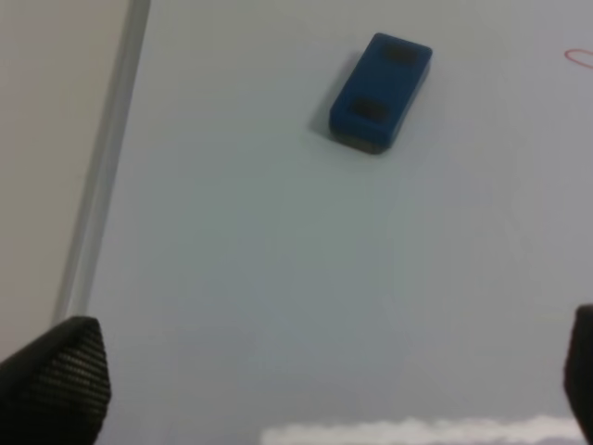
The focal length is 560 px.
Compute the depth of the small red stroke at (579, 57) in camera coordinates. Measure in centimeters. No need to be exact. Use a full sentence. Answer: The small red stroke at (579, 57) appears at a camera distance of 44 centimeters.
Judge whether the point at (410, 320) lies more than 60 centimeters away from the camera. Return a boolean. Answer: False
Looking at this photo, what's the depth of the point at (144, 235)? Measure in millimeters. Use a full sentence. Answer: In this image, the depth of the point at (144, 235) is roughly 358 millimeters.
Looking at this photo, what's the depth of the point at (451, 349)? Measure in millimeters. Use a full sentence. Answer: The point at (451, 349) sits 319 millimeters from the camera.
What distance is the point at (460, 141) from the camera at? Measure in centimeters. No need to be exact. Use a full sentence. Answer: Along the camera's viewing axis, the point at (460, 141) is 40 centimeters out.
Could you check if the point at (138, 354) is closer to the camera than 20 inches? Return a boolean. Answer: True
